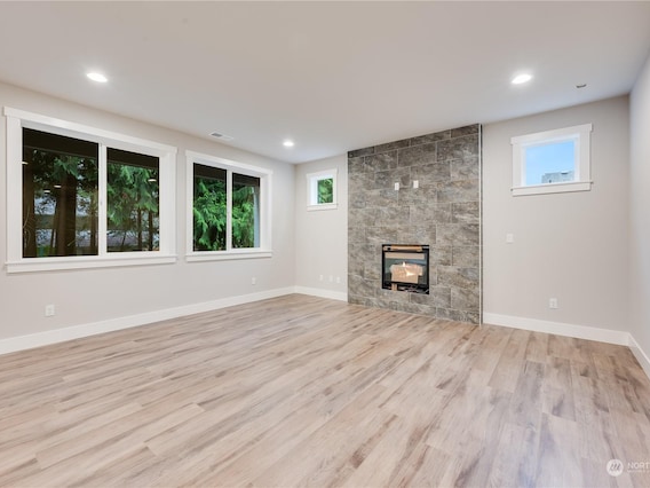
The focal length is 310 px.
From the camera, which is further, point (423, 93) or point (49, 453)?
point (423, 93)

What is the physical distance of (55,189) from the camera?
363 cm

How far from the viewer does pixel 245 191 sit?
591 centimetres

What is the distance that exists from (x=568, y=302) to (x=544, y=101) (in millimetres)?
2396

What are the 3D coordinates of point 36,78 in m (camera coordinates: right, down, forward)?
(-2.86, -1.64, 3.03)

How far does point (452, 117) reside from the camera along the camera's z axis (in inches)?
158

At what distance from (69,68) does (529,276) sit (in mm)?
5525

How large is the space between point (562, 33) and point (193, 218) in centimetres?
484

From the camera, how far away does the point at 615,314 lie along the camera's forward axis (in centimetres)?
345

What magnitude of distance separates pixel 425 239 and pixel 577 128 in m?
2.24

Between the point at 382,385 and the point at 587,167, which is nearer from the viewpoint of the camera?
the point at 382,385

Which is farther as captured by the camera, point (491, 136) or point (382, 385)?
point (491, 136)

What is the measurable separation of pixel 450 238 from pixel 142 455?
13.7 feet

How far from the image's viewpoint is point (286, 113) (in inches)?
152

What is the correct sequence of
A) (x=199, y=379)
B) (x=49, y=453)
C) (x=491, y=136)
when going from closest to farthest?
(x=49, y=453)
(x=199, y=379)
(x=491, y=136)

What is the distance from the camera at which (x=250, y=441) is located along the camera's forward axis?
179 centimetres

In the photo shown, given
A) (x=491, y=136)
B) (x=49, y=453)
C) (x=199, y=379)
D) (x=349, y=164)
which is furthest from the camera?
(x=349, y=164)

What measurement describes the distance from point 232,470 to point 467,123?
4.58 m

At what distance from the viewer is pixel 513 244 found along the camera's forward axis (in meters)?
4.09

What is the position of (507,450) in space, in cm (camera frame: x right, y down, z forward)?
(103, 116, 172)

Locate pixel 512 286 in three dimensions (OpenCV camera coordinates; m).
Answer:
(2.50, 0.57, 4.09)

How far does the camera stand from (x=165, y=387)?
2432 mm

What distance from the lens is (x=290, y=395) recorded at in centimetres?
232
